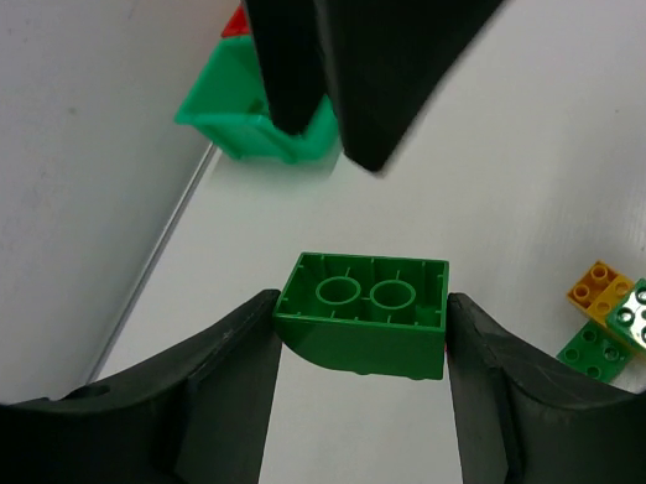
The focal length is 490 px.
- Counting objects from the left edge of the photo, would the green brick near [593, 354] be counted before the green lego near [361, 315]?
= no
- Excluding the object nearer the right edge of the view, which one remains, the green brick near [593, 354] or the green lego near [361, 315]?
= the green lego
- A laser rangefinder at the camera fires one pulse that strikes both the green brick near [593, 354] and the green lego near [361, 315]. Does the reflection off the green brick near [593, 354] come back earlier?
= no
